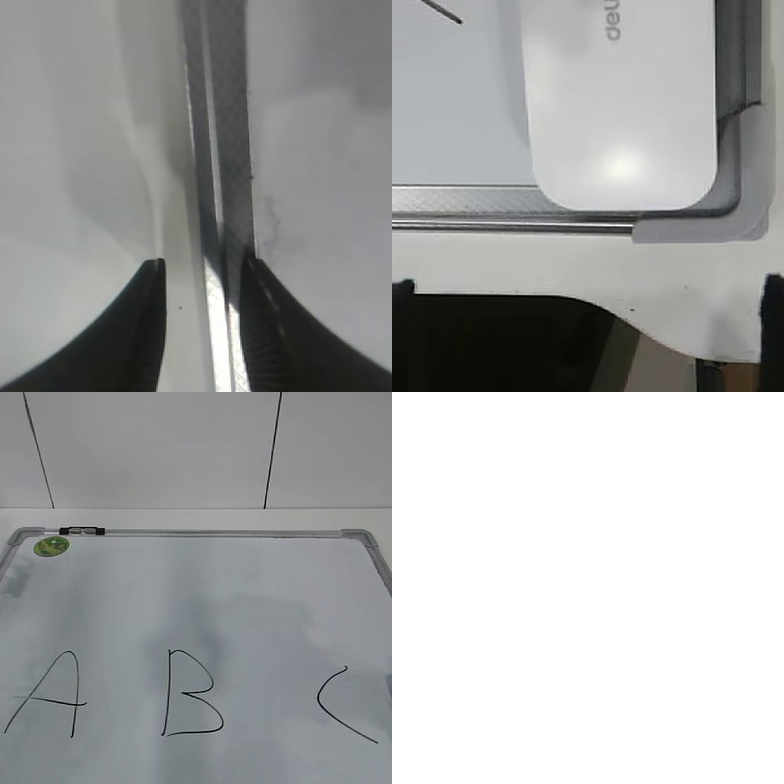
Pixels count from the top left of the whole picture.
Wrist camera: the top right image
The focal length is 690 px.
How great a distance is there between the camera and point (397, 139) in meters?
0.260

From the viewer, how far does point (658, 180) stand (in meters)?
0.217

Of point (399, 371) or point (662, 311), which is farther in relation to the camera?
point (662, 311)

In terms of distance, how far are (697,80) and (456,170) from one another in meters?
0.101

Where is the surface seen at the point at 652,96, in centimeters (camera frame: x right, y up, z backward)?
(2.0, 3.0, -20.9)

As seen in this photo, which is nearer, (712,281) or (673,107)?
(673,107)

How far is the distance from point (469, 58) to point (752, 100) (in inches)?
3.99

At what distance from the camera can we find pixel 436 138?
25.7 cm

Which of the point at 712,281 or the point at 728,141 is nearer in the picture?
the point at 728,141

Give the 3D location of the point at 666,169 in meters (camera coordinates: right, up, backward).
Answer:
(0.025, 0.008, -0.216)

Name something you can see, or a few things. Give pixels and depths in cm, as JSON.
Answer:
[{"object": "board", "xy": [464, 107], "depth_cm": 25.3}, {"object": "eraser", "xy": [618, 49], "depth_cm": 20.7}]

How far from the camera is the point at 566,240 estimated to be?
10.45 inches

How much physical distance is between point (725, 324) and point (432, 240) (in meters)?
0.119

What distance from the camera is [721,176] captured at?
9.20 inches

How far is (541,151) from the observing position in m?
0.221

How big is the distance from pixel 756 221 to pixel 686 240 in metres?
0.025

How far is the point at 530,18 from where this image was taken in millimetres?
210

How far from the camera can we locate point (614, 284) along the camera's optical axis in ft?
0.872
